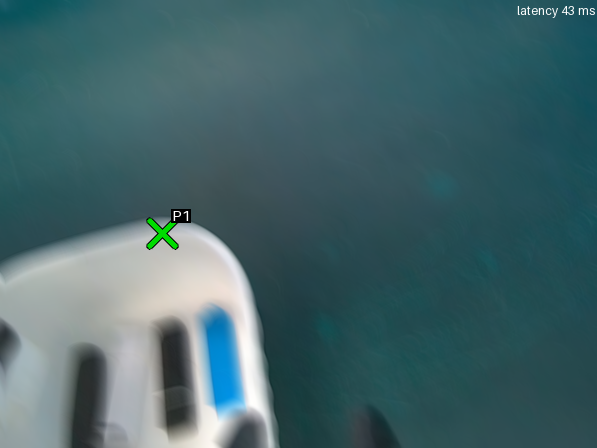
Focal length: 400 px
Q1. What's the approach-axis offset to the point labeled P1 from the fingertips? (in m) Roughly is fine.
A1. 0.13

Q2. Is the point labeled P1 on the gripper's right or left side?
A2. left

